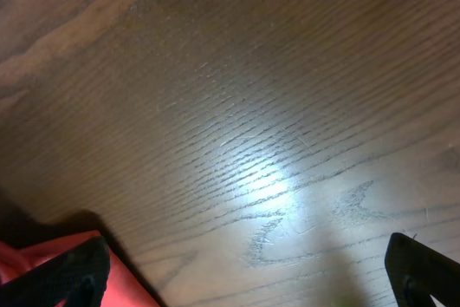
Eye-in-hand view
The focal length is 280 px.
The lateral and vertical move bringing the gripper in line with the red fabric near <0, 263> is 19.7 centimeters to the left and 10.1 centimeters down.
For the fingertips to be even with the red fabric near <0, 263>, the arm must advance 9.4 centimeters.
